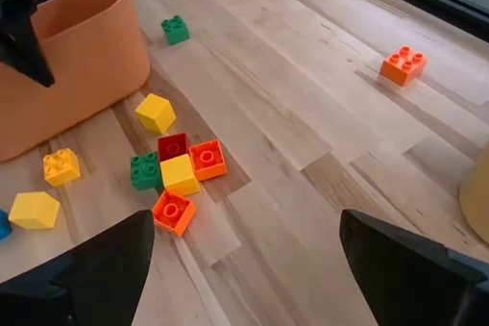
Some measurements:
(1) Please find the distance between the small yellow brick located at column 154, row 110 and the gripper's fingertips.
1: 0.16 m
2: 0.80 m
3: 0.27 m
4: 0.46 m
Solution: 3
(2) what's the side-to-side gap from the fingers to the green block located at column 173, row 25
1: left by 0.08 m
2: right by 0.08 m
Solution: 1
(3) Would the gripper still be short of the yellow block located at column 33, row 215 after advancing 0.07 m in the direction it points?
1: No
2: Yes
Solution: 2
